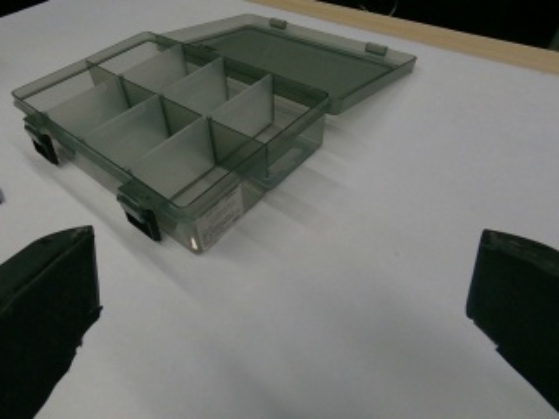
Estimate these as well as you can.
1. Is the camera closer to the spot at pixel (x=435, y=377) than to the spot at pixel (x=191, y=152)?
yes
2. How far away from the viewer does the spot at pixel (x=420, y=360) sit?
17.3 centimetres
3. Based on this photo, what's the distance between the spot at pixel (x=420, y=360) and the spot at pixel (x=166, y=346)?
11.6 centimetres
